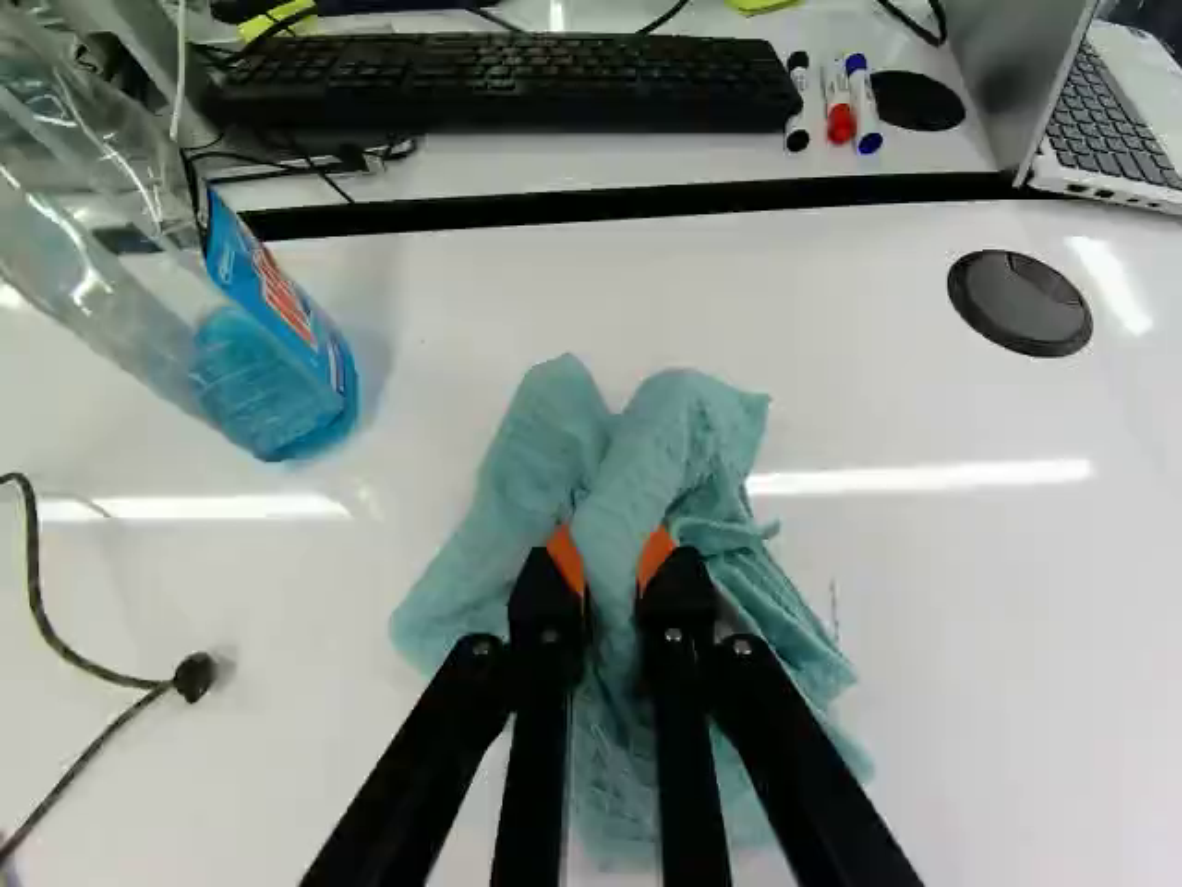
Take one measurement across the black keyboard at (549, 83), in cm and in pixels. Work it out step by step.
Actual size: about 42.2 cm
Edges: (220, 83), (789, 83)
Apparent size = 789 - 220 = 569 px
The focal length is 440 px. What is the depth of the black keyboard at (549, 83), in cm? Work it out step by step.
Depth = focal length * actual size / apparent size = 440 * 42.2 / 569 = 32.6 cm
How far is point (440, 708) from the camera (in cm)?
10.7
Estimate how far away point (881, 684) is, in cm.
18.7
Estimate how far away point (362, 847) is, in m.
0.080
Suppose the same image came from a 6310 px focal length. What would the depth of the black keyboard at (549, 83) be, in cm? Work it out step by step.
Depth = focal length * actual size / apparent size = 6310 * 42.2 / 569 = 468.0 cm
